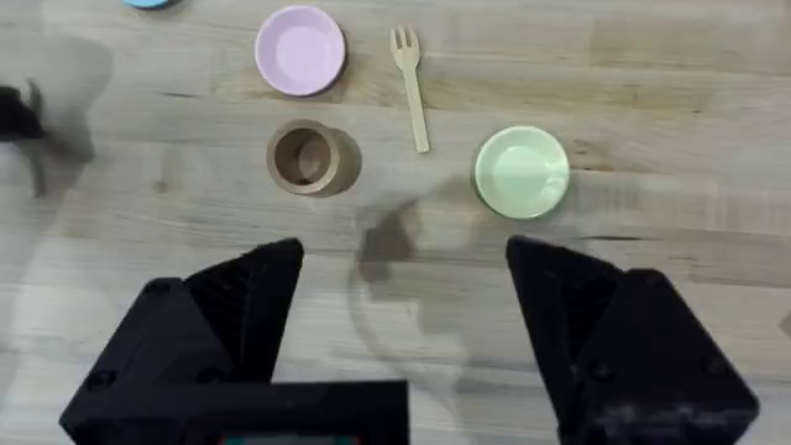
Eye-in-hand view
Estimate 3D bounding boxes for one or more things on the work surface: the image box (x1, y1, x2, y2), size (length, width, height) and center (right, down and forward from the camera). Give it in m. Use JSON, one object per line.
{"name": "brown wooden cup", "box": [267, 120, 361, 198], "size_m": [0.064, 0.056, 0.059], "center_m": [-0.064, -0.049, 0.375]}

